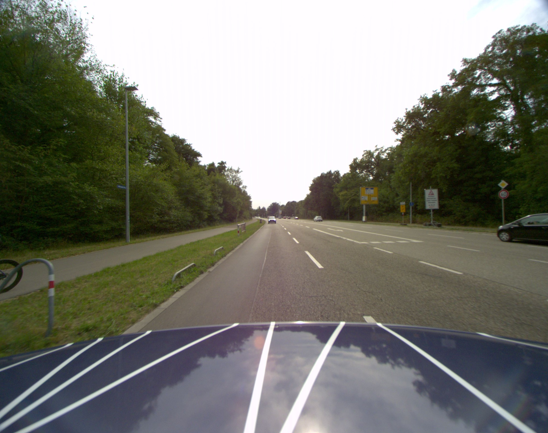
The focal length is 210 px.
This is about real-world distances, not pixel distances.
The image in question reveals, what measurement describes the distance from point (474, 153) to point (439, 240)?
18.2m

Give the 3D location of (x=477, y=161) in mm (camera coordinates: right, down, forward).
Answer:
(22563, -6083, 23004)

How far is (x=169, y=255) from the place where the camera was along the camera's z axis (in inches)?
348

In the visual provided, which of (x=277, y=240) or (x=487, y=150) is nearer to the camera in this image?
(x=277, y=240)

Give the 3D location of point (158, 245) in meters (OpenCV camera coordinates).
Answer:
(-6.58, 1.68, 11.70)

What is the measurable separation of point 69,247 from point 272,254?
31.4ft

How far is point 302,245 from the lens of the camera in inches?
468

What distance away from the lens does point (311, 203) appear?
76.7m

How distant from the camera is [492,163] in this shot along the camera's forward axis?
22.8m

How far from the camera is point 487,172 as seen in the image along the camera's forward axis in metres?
22.2

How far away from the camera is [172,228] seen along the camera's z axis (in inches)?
803

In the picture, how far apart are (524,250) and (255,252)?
452 inches

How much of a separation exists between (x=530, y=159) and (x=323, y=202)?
5997cm

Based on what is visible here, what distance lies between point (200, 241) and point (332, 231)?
12.9m

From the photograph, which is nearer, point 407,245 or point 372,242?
point 407,245

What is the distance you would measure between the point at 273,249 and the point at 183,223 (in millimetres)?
13791

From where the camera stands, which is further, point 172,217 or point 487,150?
point 487,150

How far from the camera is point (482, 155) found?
23.1m

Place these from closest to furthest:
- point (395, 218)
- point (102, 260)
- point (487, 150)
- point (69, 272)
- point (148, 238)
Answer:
point (69, 272)
point (102, 260)
point (148, 238)
point (487, 150)
point (395, 218)

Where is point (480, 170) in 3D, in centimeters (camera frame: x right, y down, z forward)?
(2249, -495, 2258)

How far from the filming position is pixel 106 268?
6.79m

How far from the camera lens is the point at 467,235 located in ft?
47.4

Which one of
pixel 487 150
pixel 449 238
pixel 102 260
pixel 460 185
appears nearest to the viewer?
pixel 102 260
